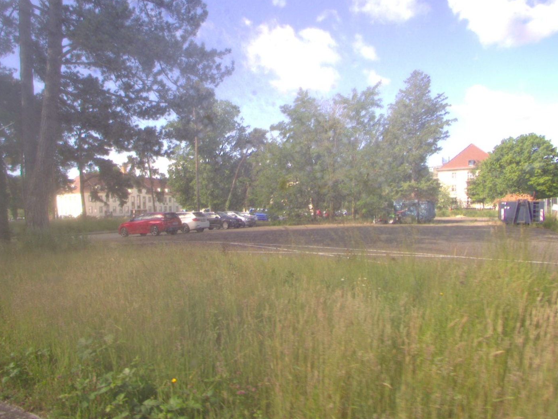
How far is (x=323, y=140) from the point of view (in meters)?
35.3

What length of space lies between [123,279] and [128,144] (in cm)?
1749

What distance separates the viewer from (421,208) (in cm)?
3024

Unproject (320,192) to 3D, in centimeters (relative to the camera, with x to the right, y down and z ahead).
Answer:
(322, -128, 3111)

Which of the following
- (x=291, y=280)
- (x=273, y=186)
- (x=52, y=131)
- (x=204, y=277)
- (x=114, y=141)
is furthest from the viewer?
(x=273, y=186)

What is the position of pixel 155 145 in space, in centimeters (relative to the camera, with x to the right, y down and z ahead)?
(-584, -293, 1834)

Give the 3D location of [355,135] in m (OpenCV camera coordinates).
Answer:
(5.53, -5.11, 29.17)

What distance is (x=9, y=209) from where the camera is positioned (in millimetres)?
13578

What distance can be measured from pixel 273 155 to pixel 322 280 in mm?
25661

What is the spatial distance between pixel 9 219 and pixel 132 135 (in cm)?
633

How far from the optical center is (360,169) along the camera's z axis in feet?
90.9

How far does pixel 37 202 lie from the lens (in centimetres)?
1340

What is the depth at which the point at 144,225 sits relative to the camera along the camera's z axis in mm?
23817

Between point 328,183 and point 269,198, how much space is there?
17.5 ft

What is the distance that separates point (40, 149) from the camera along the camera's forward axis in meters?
13.6

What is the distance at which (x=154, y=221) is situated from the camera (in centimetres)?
2339

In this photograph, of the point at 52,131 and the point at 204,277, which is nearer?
the point at 204,277

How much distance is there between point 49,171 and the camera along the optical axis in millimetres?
13692

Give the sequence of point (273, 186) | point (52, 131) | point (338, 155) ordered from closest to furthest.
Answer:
point (52, 131), point (338, 155), point (273, 186)

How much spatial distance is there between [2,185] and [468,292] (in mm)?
14837

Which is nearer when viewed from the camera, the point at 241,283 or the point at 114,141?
the point at 241,283

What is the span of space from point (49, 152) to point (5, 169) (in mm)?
1618

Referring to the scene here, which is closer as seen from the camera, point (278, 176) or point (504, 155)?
point (278, 176)
